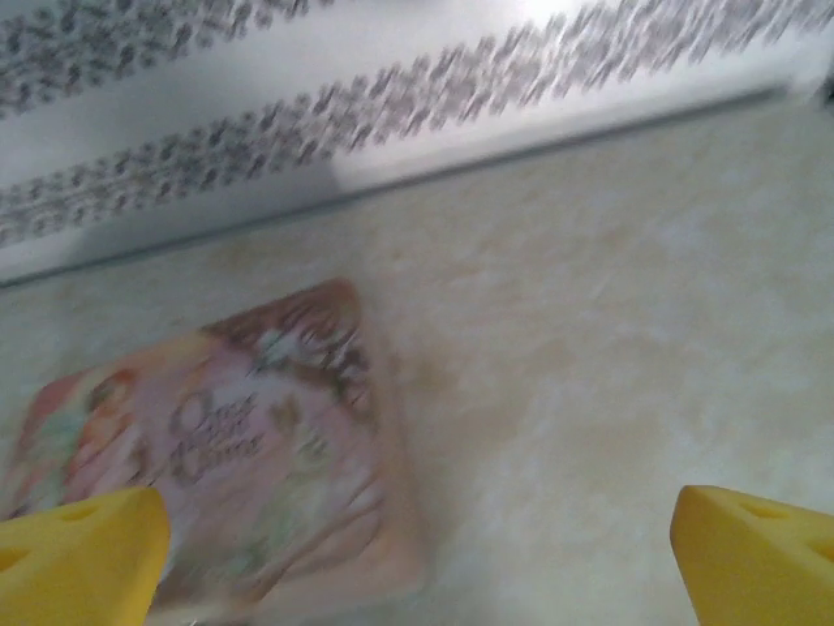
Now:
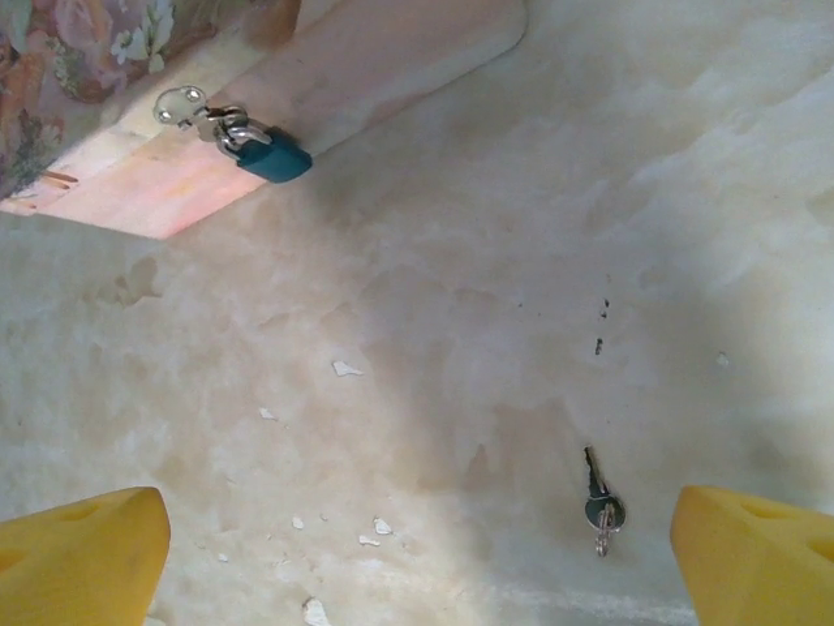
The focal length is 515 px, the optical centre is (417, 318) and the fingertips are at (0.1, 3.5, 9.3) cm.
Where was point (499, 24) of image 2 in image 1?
[413, 581]
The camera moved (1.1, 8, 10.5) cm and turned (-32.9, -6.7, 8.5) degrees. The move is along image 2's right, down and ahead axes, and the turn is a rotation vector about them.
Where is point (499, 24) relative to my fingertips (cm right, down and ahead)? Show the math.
Match in image 1: (413, 581)
Lens distortion: small
Corrected for the turn = (413, 581) rotated by (32.9, 6.7, -8.5) degrees = (486, 260)
Shift in y = 260 - 24 = 236 px
Pixels from centre = 260 - 318 = -58 px
Depth = (focal length * move down - pixels from centre * move ahead) / shift = (515 * 8 - (-58) * 10.5) / 236 = (4120 - (-609)) / 236 = 4729 / 236 = 20.0 cm
Right of the camera ≈ 3.2 cm
Down from the camera ≈ -11.6 cm
Offset = (right, down, depth) - fingertips = (3.2, -11.6, 20.0) - (0.1, 3.5, 9.3) = (3.1, -15.1, 10.7) cm
Between the fingers? no
